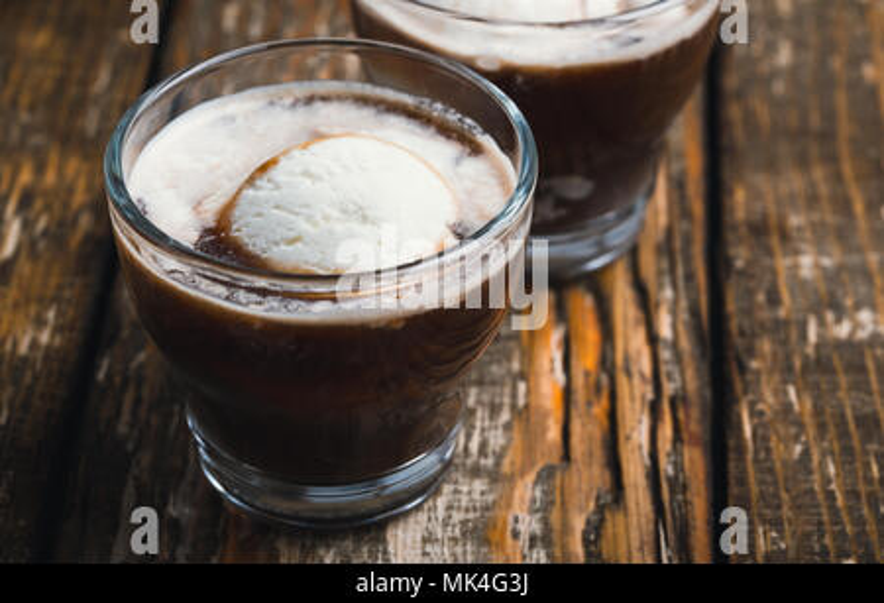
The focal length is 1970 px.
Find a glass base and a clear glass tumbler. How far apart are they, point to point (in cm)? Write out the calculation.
Glass base: at (325, 497), depth ≈ 41.9 cm
Clear glass tumbler: at (305, 338), depth ≈ 37.2 cm
Difference across the image ≈ 3.5 cm
Depth difference = 41.9 − 37.2 = 4.7 cm
Distance = √(difference across the image² + depth difference²) = √(3.5² + 4.7²) = 5.9 cm
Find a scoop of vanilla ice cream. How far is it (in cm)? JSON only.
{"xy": [344, 207], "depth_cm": 38.5}
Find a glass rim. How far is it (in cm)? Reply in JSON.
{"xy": [285, 277], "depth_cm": 36.2}
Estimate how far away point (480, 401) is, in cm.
45.3
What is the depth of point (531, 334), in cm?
47.1
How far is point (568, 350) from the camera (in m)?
0.467
